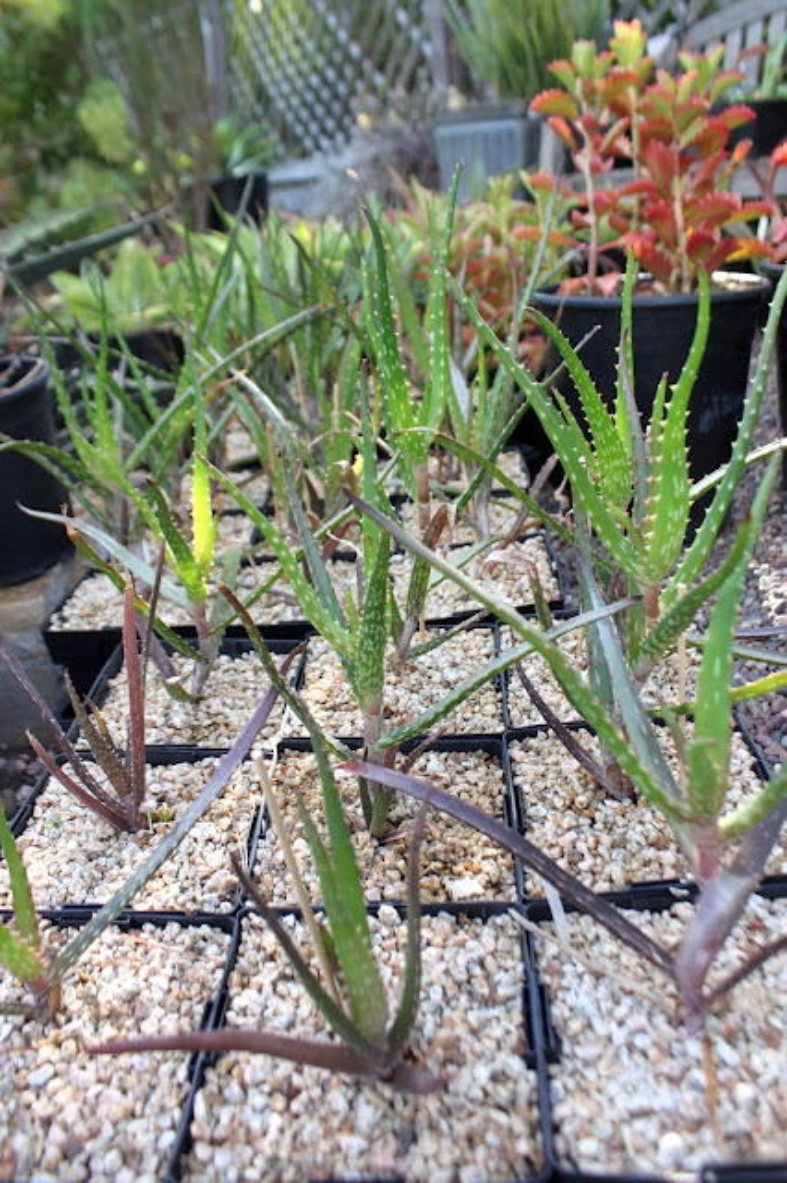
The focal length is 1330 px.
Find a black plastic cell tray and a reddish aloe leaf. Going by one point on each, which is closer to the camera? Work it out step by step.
Black plastic cell tray: at (226, 649), depth: about 60.2 cm
Reddish aloe leaf: at (525, 856), depth: about 37.2 cm
Compare the depths: 37.2 < 60.2
Answer: reddish aloe leaf
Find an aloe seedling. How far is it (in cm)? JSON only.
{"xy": [348, 954], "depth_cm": 35.2}
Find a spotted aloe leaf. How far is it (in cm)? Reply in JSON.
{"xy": [721, 679], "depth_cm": 34.3}
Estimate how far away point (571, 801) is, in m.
0.466
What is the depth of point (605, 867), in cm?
43.3
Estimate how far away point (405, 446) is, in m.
0.506
